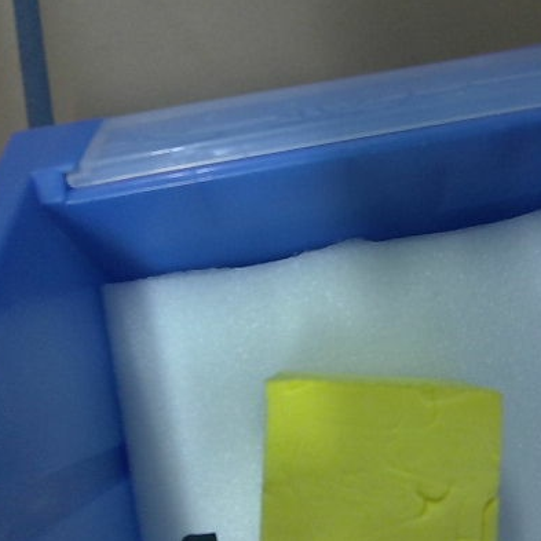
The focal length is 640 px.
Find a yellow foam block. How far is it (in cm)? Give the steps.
Location: (379, 499)
Opposite edges: (264, 506), (496, 516)
Apparent span = √((496 − 264)² + (516 − 506)²) = 232 px
True span ≈ 5.6 cm
Distance = focal length × true span / apparent span = 640 × 5.6 / 232 = 15.4 cm
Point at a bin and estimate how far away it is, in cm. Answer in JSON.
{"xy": [28, 533], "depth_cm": 14.6}
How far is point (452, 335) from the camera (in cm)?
21.7
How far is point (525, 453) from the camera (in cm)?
21.6
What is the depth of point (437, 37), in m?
0.255
